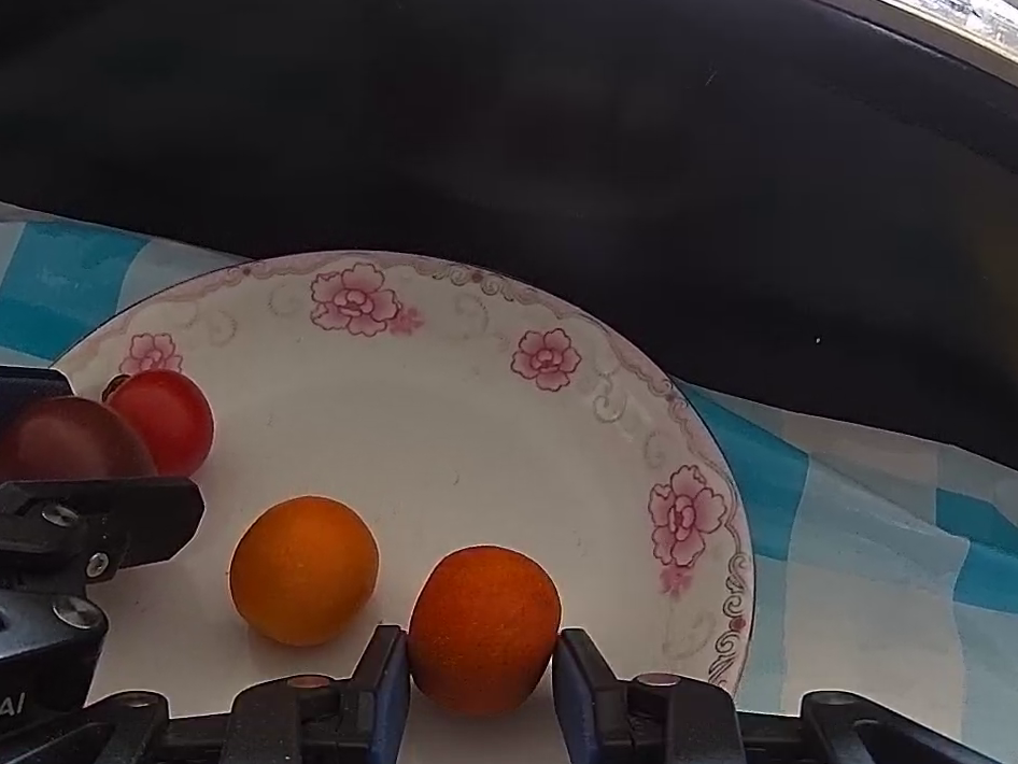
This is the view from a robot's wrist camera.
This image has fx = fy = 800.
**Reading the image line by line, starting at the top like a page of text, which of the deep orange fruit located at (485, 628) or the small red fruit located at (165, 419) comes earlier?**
The small red fruit

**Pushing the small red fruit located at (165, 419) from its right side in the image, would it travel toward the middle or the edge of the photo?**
The edge

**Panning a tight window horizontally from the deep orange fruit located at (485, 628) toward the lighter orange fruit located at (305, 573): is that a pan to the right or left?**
Left

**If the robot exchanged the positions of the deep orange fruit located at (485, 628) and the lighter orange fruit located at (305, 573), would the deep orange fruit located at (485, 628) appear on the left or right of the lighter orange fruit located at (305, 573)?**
Left

